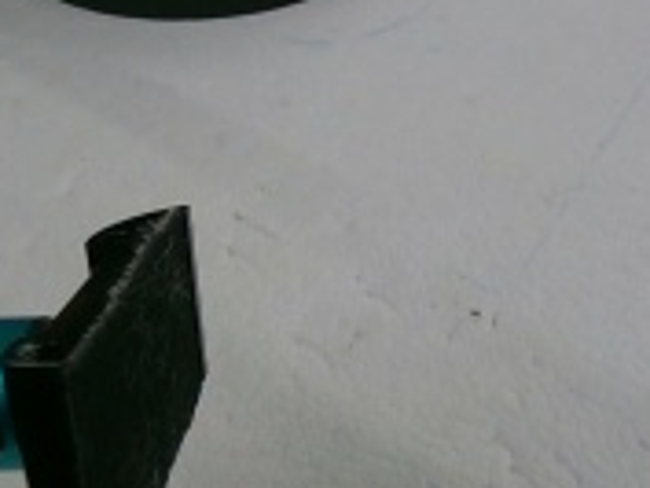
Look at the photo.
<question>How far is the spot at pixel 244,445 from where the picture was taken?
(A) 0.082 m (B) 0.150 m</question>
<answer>(B)</answer>
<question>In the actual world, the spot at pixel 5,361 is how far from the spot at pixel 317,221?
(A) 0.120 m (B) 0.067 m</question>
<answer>(A)</answer>
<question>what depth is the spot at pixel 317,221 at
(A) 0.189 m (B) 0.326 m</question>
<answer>(A)</answer>
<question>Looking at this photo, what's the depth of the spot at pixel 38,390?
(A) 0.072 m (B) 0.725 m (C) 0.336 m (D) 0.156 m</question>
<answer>(A)</answer>
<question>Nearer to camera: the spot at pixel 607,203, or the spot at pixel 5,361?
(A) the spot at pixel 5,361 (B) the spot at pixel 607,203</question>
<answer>(A)</answer>
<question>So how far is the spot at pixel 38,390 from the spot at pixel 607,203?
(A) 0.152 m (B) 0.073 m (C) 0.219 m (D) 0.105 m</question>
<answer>(A)</answer>
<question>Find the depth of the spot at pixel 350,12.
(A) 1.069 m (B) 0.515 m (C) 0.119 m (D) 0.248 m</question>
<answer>(D)</answer>
